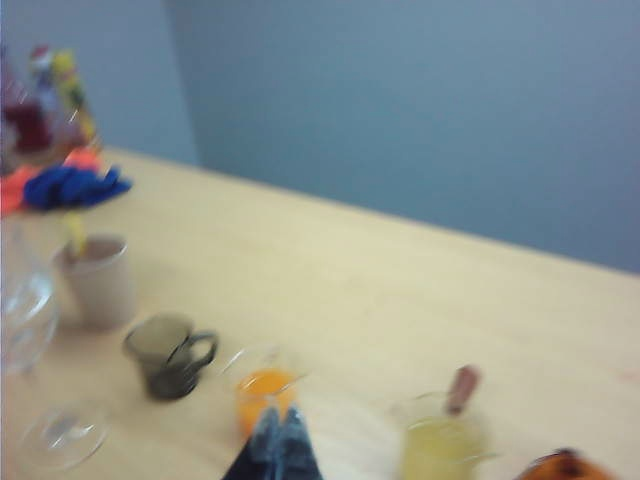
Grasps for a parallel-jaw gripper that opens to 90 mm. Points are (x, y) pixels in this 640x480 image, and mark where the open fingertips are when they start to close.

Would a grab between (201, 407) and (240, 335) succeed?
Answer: No

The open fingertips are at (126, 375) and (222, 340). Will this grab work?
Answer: Yes

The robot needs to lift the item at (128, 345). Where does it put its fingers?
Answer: [[141, 393], [195, 331]]

